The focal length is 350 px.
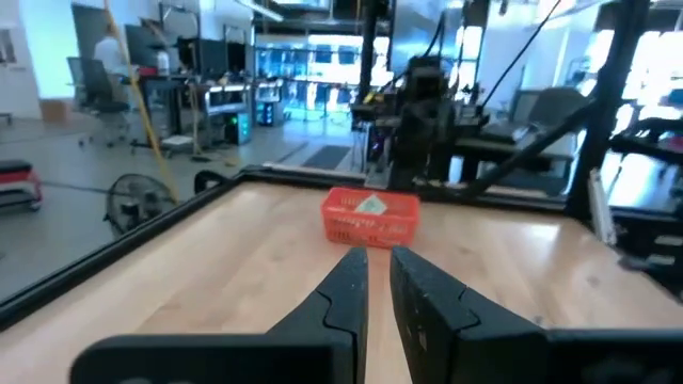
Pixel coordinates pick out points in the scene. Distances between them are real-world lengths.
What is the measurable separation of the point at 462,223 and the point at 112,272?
550mm

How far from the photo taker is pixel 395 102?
616mm

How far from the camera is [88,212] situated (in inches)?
102.35

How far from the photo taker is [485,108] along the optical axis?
1.913 feet

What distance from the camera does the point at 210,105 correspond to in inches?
169.19

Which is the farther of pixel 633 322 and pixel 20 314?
pixel 633 322

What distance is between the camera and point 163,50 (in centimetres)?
401.8

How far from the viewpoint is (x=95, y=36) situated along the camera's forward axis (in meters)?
4.649

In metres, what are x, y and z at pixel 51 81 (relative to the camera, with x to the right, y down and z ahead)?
(-3.990, -1.546, 4.663)

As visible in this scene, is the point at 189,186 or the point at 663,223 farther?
the point at 189,186

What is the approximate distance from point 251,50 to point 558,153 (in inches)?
172.05

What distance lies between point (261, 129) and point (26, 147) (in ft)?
9.457

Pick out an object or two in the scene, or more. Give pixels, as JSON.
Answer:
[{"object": "pale sachet", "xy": [371, 205]}]

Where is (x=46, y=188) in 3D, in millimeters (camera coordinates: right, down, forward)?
(-2622, -58, 3009)

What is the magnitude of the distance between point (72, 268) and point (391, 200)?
1.479 feet

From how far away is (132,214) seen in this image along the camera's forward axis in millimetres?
1681

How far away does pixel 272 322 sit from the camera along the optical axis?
1.169ft

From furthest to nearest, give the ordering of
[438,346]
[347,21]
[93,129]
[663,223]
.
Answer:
[93,129] > [347,21] > [663,223] > [438,346]
